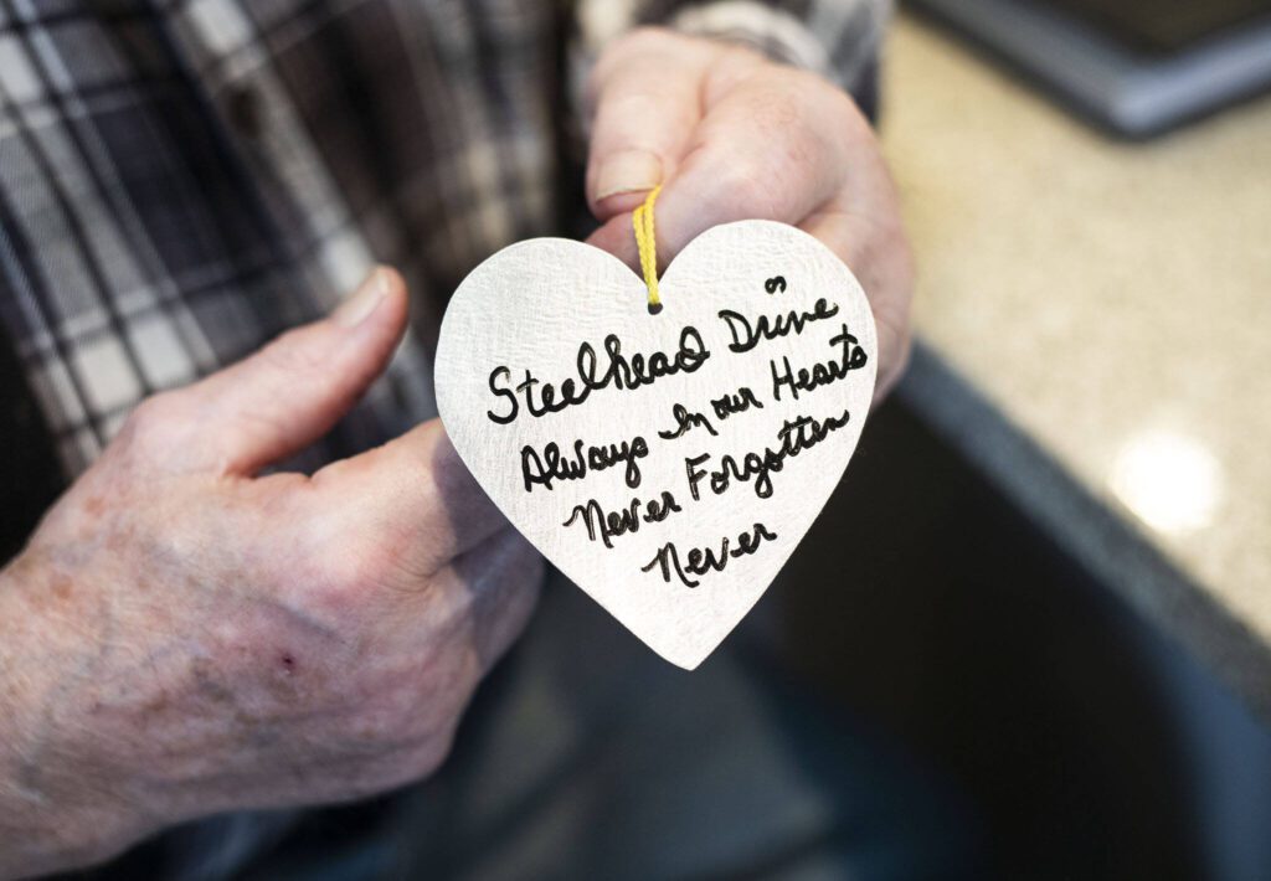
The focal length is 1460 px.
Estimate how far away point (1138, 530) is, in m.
0.426
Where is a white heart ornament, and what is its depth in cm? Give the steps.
Location: (660, 415)
Endpoints: (440, 403), (863, 422)
Apparent size = √((863 - 440)² + (422 - 403)²) = 423 px
Physical size ≈ 9.9 cm
Distance = focal length × physical size / apparent size = 1460 × 9.9 / 423 = 34.2 cm
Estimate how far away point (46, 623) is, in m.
0.382
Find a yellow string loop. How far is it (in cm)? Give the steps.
Location: (648, 247)
Endpoints: (648, 191), (653, 314)
Apparent size = √((653 - 648)² + (314 - 191)²) = 123 px
Physical size ≈ 2.9 cm
Distance = focal length × physical size / apparent size = 1460 × 2.9 / 123 = 34.4 cm
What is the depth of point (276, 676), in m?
0.374
